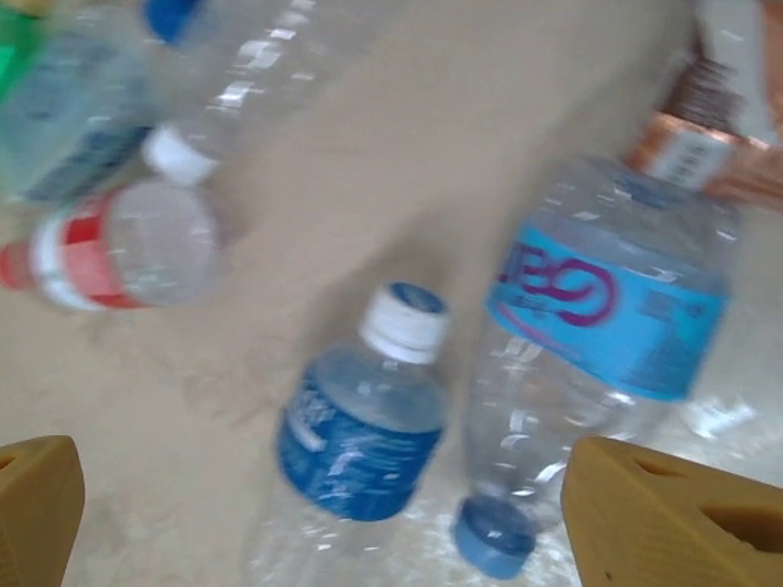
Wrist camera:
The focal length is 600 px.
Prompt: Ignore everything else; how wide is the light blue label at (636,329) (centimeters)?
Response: 3.6 cm

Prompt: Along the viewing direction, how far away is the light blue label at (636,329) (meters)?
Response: 0.183 m

